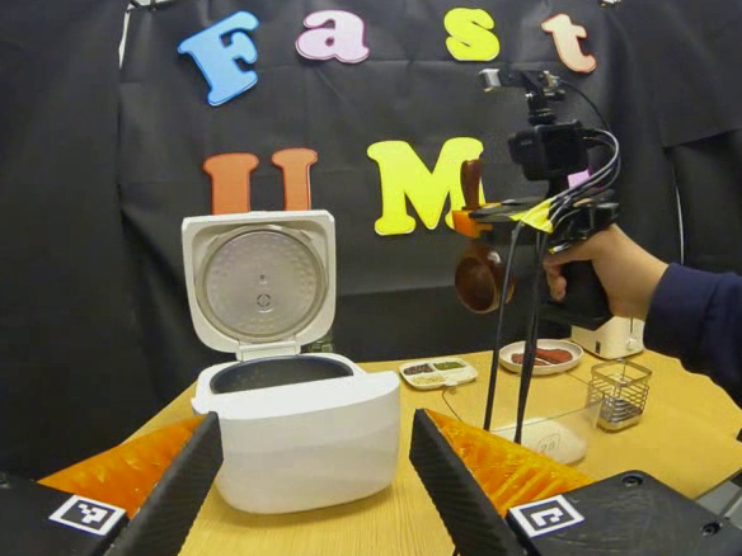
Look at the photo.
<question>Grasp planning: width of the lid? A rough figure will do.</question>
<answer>9 in</answer>
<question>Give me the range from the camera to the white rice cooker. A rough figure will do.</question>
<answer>13 in</answer>
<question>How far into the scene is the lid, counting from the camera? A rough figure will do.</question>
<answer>22 in</answer>
